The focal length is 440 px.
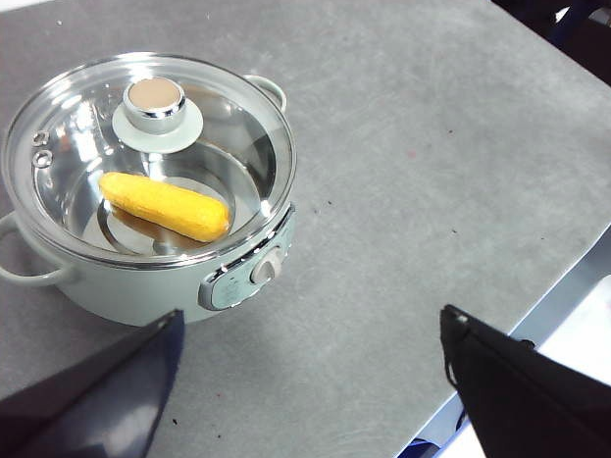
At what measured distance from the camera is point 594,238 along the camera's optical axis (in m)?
0.607

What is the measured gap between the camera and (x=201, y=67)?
0.456 meters

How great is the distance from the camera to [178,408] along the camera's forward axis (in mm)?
410

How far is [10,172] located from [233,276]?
19.2 cm

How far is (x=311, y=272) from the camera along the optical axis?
508 mm

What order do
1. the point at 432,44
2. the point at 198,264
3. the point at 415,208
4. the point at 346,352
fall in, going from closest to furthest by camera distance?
the point at 198,264 < the point at 346,352 < the point at 415,208 < the point at 432,44

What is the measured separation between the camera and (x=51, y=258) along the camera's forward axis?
1.128ft

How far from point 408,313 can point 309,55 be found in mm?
447

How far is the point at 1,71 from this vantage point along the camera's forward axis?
59.2 centimetres

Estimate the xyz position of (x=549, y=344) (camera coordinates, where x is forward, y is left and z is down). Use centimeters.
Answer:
(52.1, -28.7, 13.6)

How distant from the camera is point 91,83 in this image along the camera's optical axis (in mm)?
420

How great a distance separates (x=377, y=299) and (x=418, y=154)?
24.4 cm

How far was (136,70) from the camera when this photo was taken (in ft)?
1.446

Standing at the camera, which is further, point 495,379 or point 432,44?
point 432,44

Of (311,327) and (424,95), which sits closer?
(311,327)

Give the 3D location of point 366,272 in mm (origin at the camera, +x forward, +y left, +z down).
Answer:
(520, -71, 51)

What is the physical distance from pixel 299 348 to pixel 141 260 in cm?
19.7
